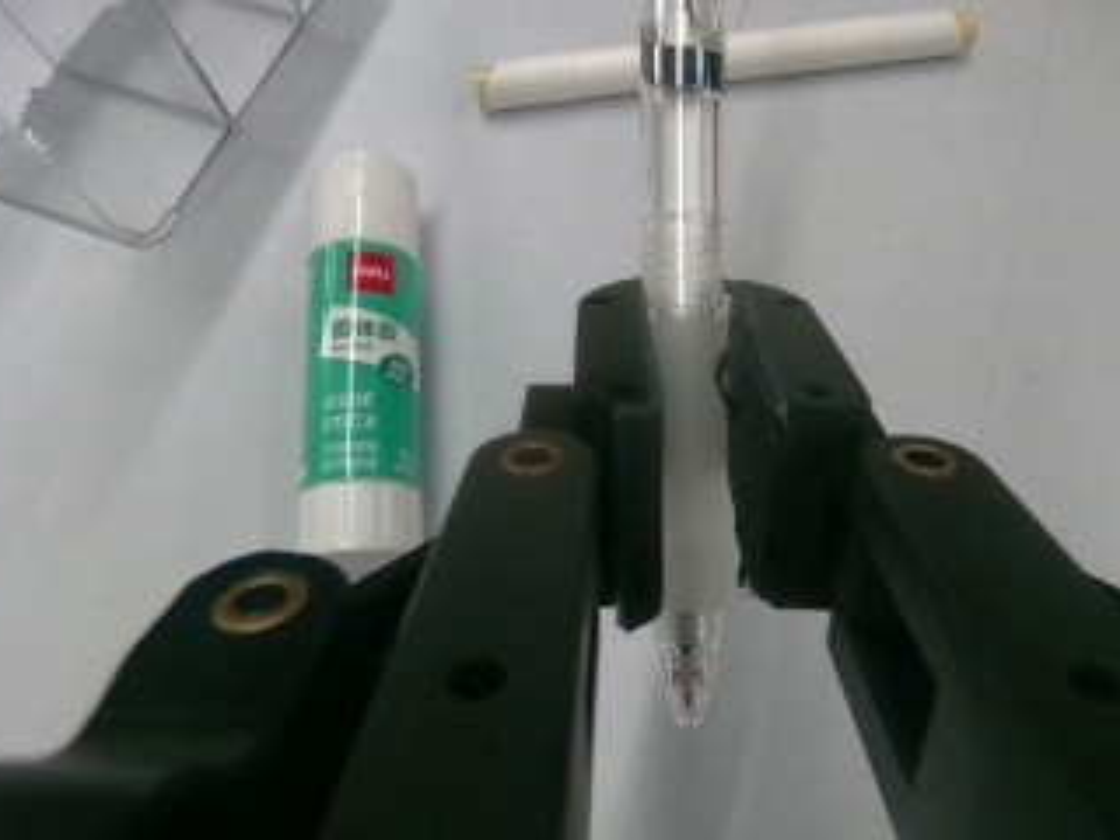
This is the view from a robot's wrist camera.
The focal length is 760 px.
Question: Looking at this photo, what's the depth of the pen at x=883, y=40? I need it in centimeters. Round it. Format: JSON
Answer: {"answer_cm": 22}

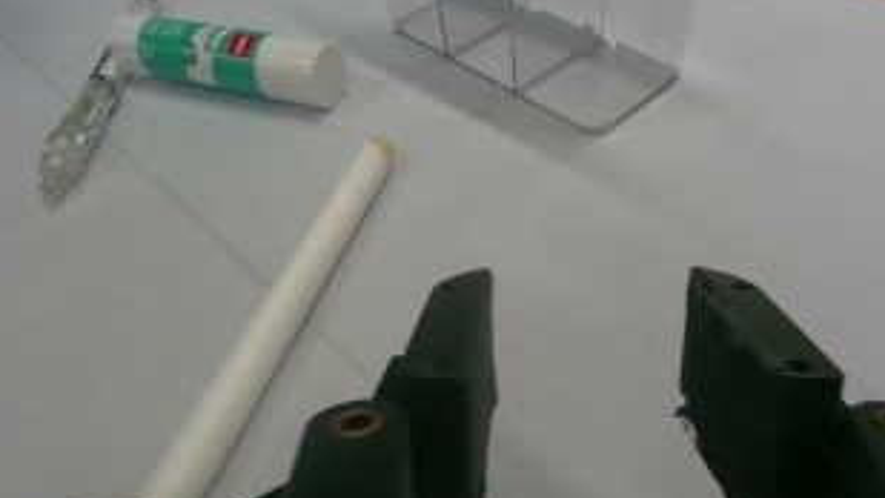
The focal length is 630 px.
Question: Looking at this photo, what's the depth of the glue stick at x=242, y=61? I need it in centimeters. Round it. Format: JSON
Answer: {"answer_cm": 24}

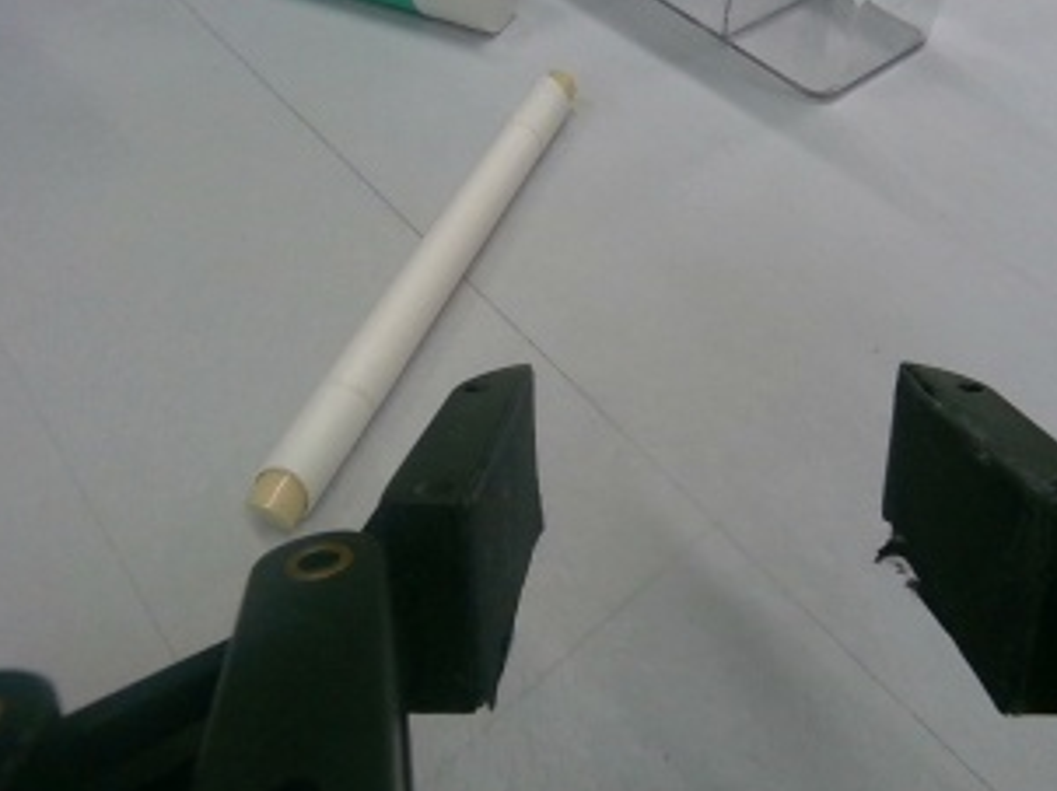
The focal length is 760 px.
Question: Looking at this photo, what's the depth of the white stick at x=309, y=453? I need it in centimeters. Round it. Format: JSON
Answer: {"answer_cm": 15}

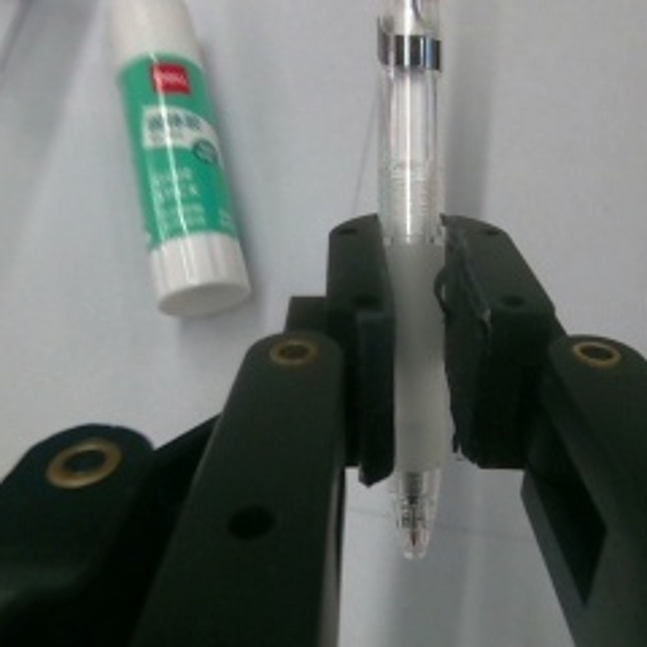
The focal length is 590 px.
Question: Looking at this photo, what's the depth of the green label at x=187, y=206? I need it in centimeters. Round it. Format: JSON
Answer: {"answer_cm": 15}

